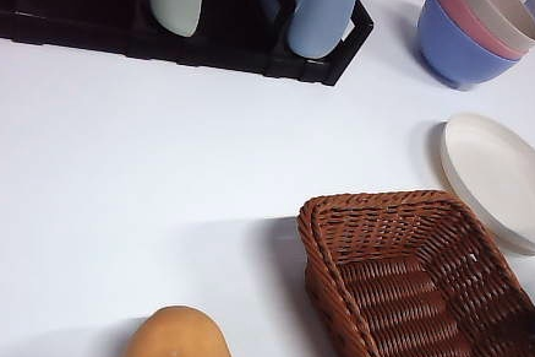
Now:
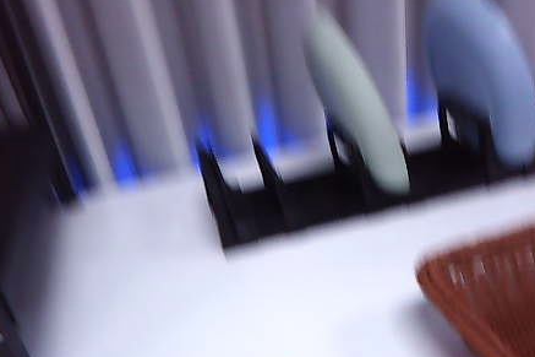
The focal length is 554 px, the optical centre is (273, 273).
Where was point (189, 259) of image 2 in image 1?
[225, 169]
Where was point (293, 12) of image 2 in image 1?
out of view
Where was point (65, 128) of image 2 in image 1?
out of view
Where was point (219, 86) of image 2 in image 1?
out of view
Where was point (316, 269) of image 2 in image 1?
hidden
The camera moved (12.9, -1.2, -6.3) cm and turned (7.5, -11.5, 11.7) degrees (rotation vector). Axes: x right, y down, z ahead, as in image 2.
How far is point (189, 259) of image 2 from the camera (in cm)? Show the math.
In image 1: (225, 169)
Lens distortion: small
Without the rotation = (225, 169) rotated by (-7.5, 11.5, -11.7) degrees = (323, 243)
Disparity in x = 323 - 189 = 134 px
Pixels from centre = 323 - 273 = 50 px
Depth = (focal length * move right - pixels from centre * move ahead) / disparity = (554 * 12.9 - 50 * (-6.3)) / 134 = (7146.6 - (-315)) / 134 = 7461.6 / 134 = 55.7 cm
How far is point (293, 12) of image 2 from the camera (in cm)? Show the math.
In image 1: out of view, so can't triangulate
Estimated depth: about 70.7 cm
